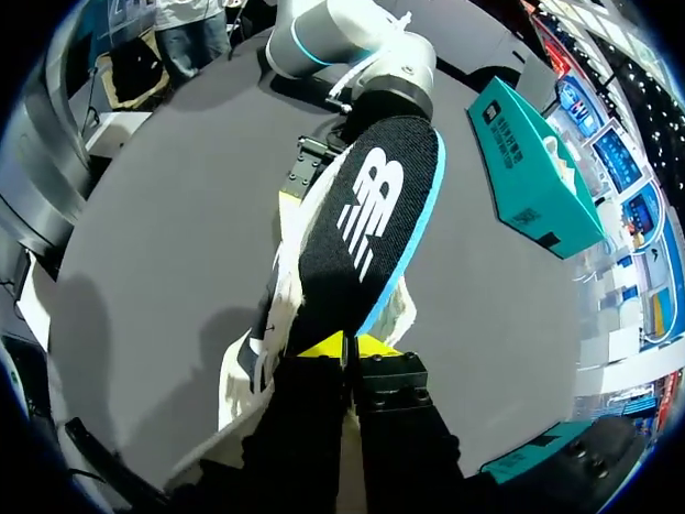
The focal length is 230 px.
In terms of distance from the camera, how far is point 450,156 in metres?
0.355

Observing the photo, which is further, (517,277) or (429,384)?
(517,277)

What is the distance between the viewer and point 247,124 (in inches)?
10.39

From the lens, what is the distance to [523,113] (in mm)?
272

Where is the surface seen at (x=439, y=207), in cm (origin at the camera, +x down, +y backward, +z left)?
(-6.8, -29.8, -13.4)

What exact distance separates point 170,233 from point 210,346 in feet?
0.394

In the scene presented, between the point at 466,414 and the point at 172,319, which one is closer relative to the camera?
the point at 172,319

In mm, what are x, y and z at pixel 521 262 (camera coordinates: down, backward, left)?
(13, -319, -311)

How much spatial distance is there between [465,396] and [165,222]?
0.392 meters

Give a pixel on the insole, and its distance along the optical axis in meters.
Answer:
(373, 226), 0.108 meters

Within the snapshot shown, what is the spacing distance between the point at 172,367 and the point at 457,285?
325 mm

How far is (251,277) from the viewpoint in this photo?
0.205 m

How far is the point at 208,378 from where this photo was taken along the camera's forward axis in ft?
0.531

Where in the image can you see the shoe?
(257,368)

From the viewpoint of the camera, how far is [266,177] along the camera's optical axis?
24.4cm

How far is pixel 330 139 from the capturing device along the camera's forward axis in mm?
204

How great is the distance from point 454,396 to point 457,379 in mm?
22

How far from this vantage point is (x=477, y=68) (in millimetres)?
1496

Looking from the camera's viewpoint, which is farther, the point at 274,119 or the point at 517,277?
the point at 517,277
